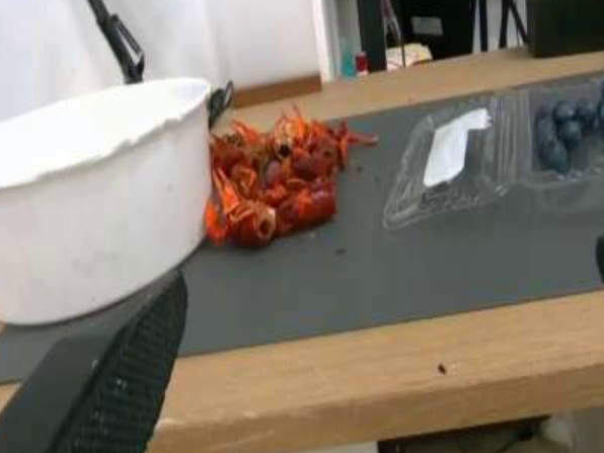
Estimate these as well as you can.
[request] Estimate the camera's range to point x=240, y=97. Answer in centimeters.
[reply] Close to 84 cm.
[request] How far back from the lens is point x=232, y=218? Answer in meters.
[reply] Roughly 0.39 m.
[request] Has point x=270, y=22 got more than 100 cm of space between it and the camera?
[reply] nope
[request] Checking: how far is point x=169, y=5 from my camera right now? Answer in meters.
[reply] Depth: 0.85 m.
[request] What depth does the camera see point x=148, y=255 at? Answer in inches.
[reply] Estimated at 15 in.
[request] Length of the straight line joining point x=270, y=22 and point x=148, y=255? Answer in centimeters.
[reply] The distance is about 52 cm.
